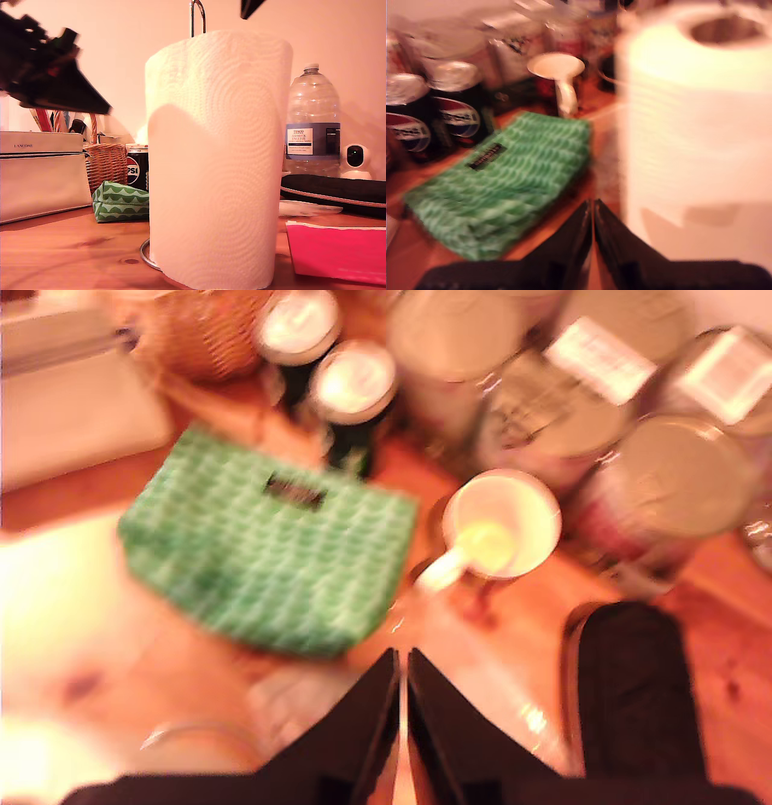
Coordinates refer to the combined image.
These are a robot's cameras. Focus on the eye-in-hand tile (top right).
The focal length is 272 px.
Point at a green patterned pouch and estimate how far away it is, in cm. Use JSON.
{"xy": [503, 175], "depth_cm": 35.2}
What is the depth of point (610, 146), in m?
0.407
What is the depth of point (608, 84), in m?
0.523
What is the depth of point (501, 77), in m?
0.452
